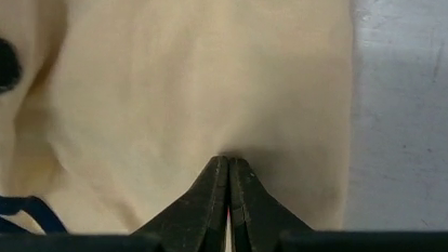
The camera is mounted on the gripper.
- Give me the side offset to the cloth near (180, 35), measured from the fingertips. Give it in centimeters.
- left 1.2 centimeters
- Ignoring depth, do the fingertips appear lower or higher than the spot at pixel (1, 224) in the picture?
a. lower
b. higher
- b.
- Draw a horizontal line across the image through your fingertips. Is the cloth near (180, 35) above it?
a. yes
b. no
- a.
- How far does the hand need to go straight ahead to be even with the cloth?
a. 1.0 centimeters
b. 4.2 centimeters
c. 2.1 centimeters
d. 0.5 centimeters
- c.
